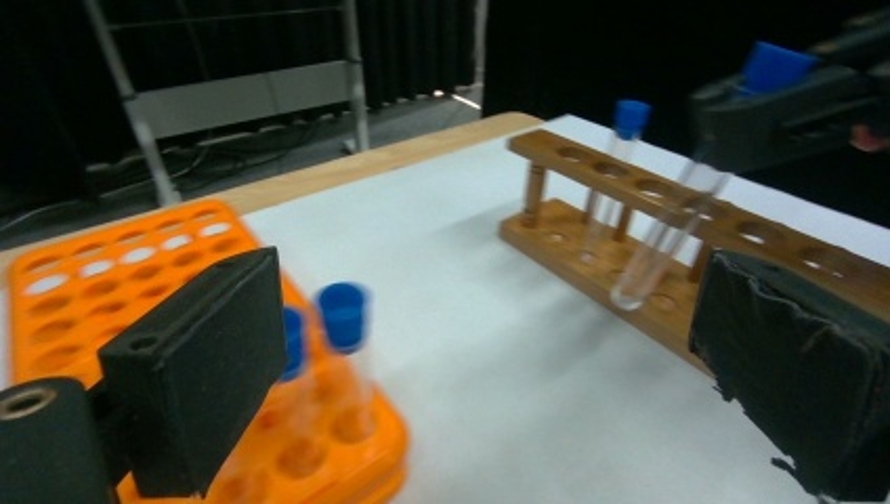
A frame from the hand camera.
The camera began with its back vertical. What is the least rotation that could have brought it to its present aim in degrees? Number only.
36

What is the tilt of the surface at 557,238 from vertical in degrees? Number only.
88

